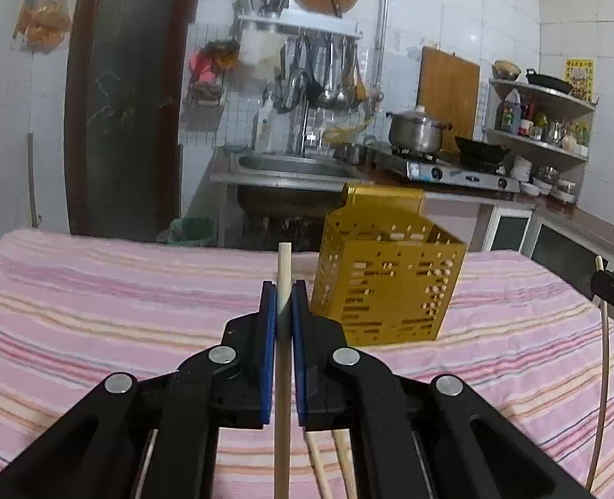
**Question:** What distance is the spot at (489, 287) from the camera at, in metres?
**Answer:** 0.50 meters

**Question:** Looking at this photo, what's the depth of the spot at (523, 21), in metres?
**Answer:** 1.52 meters

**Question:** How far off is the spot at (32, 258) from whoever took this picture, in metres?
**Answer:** 0.36 meters

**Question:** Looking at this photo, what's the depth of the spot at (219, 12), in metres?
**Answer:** 1.20 meters

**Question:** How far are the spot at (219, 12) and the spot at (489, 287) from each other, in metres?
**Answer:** 1.52 meters

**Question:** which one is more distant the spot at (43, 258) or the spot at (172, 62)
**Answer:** The spot at (172, 62)

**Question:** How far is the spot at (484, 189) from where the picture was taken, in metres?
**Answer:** 1.35 meters

